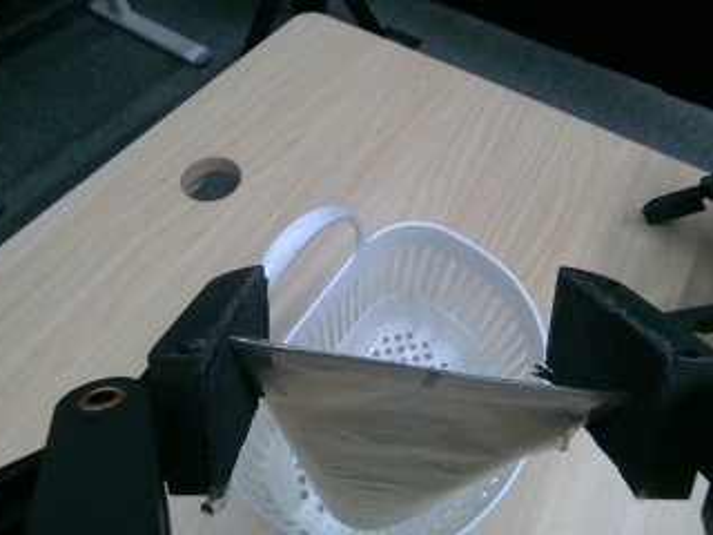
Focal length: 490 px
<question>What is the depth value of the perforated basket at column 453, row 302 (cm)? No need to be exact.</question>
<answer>Approximately 29 cm.</answer>
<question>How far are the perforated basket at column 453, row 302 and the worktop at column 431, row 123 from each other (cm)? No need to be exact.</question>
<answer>Roughly 22 cm in a straight line.</answer>
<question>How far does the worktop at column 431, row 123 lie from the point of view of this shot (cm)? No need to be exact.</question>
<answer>44 cm or so.</answer>
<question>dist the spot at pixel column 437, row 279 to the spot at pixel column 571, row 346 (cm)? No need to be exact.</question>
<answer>The distance is about 19 cm.</answer>
